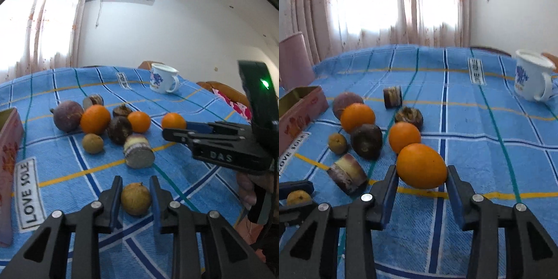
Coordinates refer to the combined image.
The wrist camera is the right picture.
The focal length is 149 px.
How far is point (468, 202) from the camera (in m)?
0.07
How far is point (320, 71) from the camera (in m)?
0.47
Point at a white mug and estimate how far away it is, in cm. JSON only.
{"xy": [531, 78], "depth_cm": 23.0}
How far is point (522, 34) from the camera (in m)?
1.47
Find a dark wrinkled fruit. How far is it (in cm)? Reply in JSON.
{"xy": [409, 116], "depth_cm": 19.0}
